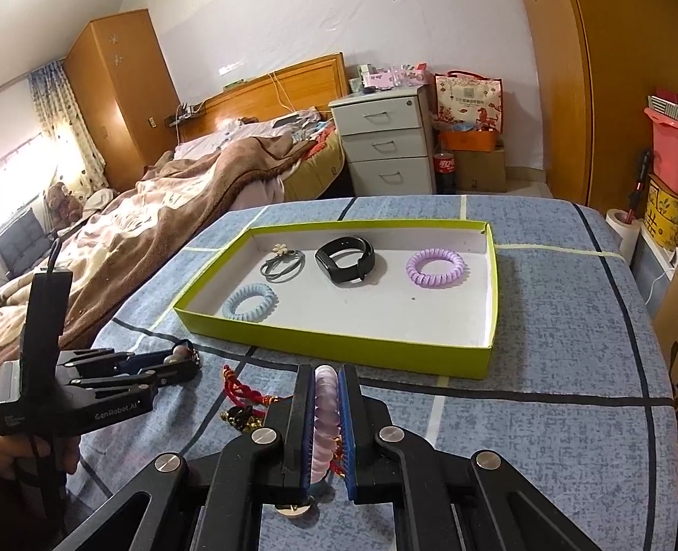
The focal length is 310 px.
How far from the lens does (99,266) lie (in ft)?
2.21

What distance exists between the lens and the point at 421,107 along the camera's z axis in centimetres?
116.2

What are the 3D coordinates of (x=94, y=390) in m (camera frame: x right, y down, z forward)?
(-0.157, 0.071, 0.145)

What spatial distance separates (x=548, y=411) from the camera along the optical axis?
0.477ft

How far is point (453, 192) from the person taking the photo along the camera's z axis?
1.49m

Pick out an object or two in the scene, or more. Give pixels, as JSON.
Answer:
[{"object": "pale pink coil hair tie", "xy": [325, 422]}]

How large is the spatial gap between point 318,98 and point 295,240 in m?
1.58

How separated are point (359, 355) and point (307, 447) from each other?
0.14m

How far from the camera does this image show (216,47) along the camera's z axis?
5.452 feet

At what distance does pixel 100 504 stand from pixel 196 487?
215mm

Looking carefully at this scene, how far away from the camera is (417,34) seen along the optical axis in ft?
4.13

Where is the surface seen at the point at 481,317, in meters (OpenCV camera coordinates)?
(0.109, 0.030, 0.220)

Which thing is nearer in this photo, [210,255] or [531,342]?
[531,342]

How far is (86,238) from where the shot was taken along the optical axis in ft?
3.26

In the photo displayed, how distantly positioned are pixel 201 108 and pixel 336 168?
1391 mm

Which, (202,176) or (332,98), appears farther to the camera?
(332,98)

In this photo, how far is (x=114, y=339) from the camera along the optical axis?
30.2 cm

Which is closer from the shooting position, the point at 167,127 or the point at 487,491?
the point at 487,491
